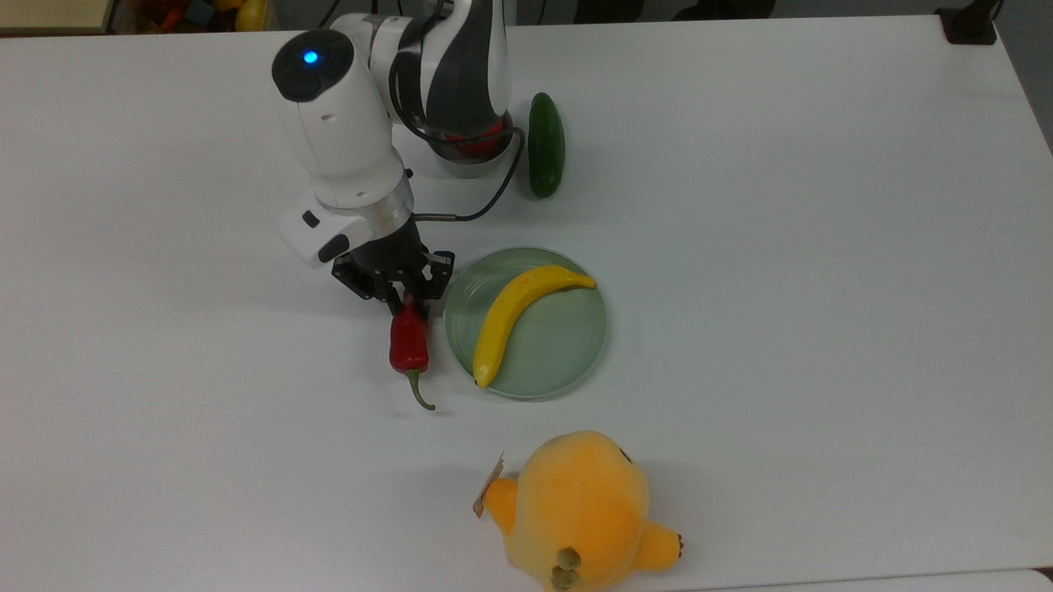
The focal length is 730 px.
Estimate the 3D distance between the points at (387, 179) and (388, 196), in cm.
1.7
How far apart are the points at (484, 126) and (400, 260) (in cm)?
16.6
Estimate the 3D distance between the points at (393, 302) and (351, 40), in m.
0.334
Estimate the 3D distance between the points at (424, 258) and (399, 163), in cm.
13.0
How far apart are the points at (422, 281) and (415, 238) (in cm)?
9.5
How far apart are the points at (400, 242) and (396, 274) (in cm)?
6.1
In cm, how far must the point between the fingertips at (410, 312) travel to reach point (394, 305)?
2.8
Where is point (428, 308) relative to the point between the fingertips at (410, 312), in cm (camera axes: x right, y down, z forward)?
2.3, -0.4, -1.9
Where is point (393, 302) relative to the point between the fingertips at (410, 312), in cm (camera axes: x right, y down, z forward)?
-1.6, -1.2, -2.6
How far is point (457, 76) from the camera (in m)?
0.629
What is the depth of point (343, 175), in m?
0.633
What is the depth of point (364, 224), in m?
0.679
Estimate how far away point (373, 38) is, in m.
0.646
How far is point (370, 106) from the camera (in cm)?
60.4
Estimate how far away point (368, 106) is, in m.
0.601
